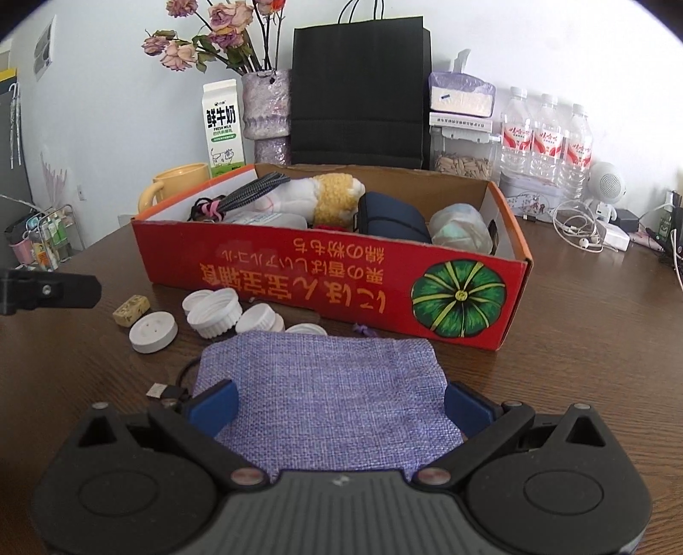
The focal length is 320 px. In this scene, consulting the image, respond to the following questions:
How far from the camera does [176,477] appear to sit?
0.165ft

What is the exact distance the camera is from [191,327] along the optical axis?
9.00 inches

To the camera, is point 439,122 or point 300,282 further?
point 439,122

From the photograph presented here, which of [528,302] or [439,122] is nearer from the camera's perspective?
[528,302]

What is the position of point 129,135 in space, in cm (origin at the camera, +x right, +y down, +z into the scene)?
(-76.4, -62.3, 82.0)

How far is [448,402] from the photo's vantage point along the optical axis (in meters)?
0.129

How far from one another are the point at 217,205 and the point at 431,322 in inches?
9.05

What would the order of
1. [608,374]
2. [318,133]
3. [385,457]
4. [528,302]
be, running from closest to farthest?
[385,457] < [608,374] < [528,302] < [318,133]

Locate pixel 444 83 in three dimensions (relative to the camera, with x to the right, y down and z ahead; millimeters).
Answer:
(156, -345, 380)

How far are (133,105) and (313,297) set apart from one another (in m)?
1.113

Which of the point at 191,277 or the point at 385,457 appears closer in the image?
the point at 385,457

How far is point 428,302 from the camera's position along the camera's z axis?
0.645ft

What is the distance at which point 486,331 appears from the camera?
0.195 meters

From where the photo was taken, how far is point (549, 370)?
0.186m

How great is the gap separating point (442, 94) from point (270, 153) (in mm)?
364

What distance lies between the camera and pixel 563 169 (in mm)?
439

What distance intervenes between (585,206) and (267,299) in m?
0.608

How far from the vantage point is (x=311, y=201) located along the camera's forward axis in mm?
314

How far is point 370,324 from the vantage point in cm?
22.3

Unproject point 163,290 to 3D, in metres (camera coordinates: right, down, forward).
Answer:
(-0.174, -0.018, 0.275)

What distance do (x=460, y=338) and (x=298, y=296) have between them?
0.387ft

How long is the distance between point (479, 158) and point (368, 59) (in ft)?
0.840

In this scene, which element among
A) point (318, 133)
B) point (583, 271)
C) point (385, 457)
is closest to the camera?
point (385, 457)
